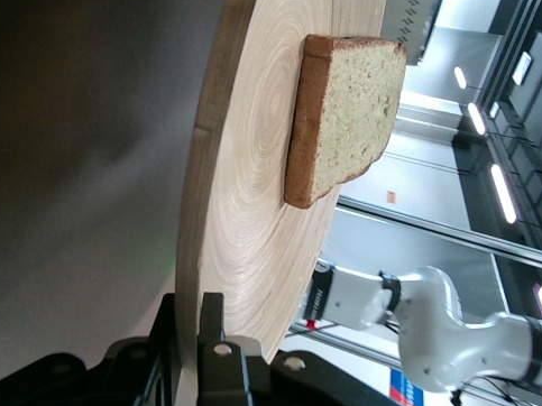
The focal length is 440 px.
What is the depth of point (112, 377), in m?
0.107
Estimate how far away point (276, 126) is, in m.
0.212
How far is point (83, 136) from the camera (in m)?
0.184
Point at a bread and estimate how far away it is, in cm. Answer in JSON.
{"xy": [352, 76], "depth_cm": 23.9}
